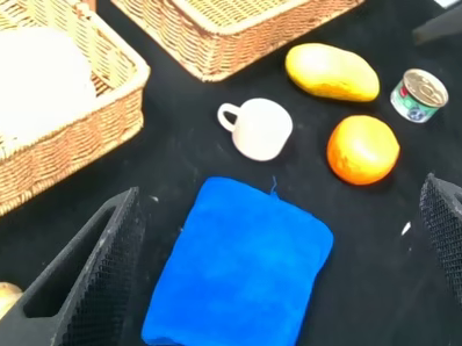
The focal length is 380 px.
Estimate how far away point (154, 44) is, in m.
0.437
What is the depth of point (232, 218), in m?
0.314
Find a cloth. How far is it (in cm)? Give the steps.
Position in the image: (240, 279)
Opposite edges: (171, 254), (307, 304)
Size in the image = sqrt((307 - 171)^2 + (304 - 254)^2) = 145 px
Actual size ≈ 11.5 cm
Distance from the camera = focal length * actual size / size in the image = 380 * 11.5 / 145 = 30.1 cm
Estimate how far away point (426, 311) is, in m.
0.358
